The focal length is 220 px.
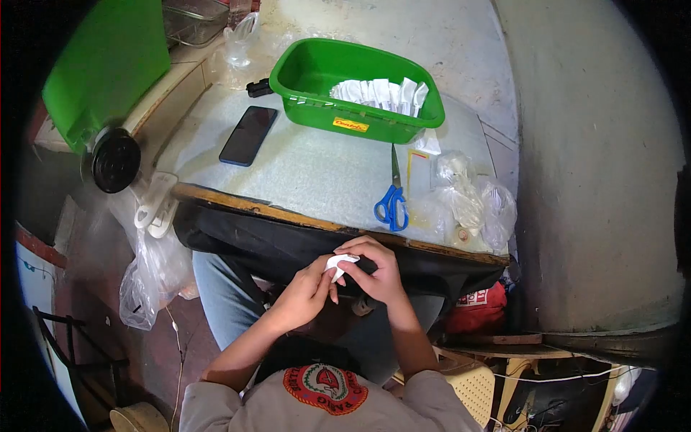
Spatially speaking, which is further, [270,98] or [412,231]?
[270,98]

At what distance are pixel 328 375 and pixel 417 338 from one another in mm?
179

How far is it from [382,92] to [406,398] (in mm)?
661

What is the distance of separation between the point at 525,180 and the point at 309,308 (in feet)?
3.570

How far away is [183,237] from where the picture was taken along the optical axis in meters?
0.440

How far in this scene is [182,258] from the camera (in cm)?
44.9

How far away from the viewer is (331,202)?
1.374 ft

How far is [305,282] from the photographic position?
304mm

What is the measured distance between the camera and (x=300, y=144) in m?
0.451

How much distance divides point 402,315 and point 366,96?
486mm

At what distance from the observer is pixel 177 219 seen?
0.426m

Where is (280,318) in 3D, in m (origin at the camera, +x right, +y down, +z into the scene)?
(-0.110, 0.143, 0.288)

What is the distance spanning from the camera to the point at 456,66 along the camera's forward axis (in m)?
0.562

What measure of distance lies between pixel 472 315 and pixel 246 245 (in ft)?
3.860

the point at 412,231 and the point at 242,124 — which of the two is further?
the point at 242,124

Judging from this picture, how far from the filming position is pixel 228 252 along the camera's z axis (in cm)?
49.8

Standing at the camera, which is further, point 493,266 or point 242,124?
point 242,124

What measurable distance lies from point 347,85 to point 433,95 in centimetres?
21.3

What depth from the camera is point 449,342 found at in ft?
3.300

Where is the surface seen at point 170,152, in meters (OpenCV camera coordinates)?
(-0.429, -0.160, 0.360)

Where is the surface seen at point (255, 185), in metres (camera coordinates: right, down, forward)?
(-0.192, -0.069, 0.393)
